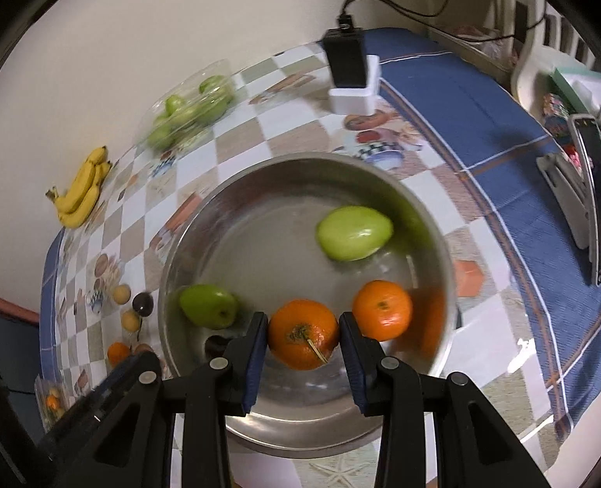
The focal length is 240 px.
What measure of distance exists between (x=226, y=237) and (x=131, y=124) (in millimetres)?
425

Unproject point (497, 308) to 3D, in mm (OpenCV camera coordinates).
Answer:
(153, 47, 132)

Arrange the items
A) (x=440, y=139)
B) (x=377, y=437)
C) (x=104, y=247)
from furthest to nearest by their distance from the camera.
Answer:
(x=104, y=247) → (x=440, y=139) → (x=377, y=437)

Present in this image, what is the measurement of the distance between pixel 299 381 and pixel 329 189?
0.160 metres

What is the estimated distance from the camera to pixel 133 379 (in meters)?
0.101

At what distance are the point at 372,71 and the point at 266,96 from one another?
0.159 meters

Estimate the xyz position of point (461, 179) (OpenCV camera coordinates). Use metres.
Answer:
(0.148, -0.062, 0.178)

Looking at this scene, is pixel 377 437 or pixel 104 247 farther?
pixel 104 247

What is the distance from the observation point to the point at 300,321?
11.0cm

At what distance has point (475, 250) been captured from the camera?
154 mm

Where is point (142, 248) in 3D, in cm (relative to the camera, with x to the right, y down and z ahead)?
(-21.0, 0.3, 26.8)

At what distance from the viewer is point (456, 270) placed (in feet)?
0.506

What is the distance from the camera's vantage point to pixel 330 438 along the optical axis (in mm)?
116

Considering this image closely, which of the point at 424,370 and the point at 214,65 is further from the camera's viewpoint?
the point at 214,65

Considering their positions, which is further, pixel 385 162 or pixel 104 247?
pixel 104 247

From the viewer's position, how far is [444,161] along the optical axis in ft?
0.619

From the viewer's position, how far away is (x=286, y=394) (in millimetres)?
159

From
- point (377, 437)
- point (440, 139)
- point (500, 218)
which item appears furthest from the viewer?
point (440, 139)

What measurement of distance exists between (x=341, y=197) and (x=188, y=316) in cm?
16.7

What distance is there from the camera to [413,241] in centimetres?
15.9

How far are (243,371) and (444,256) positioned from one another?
0.432 feet

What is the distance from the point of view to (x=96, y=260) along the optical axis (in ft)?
1.006

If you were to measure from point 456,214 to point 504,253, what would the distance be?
5.6cm
